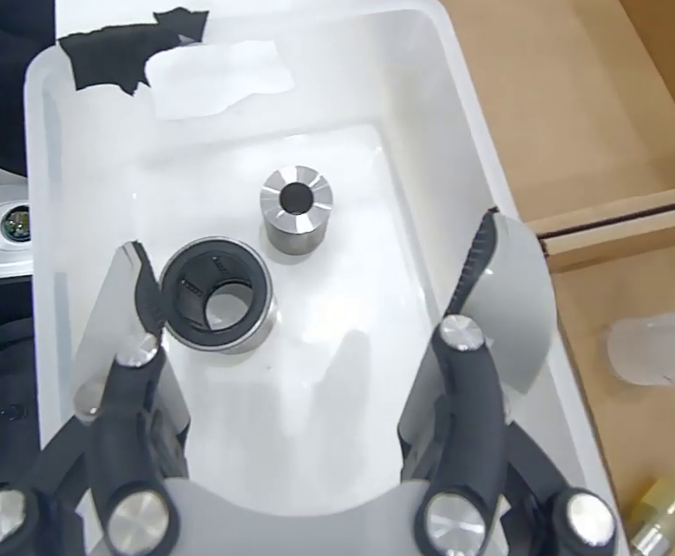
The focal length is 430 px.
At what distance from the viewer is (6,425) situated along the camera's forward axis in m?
0.53

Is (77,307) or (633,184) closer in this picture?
(77,307)

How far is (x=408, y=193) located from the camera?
27.1 centimetres

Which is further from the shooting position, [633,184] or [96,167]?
[633,184]

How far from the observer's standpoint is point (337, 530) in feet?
0.20

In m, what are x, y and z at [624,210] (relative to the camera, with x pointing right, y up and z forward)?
(0.145, 0.034, 0.213)

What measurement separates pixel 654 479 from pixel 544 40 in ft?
0.99

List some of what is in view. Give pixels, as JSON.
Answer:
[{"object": "clear plastic bin", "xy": [472, 124]}]

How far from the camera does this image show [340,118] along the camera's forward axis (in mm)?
274

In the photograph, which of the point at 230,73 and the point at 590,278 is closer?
the point at 230,73

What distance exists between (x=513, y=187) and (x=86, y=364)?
0.27 metres

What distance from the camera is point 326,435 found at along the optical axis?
0.25 metres

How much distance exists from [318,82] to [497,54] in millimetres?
155

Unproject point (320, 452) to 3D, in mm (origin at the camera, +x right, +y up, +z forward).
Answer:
(-10, -98, 246)

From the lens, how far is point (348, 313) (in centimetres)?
26.0

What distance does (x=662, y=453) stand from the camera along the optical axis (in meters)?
0.26

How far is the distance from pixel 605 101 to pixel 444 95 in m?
0.18

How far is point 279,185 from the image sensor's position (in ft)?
0.71
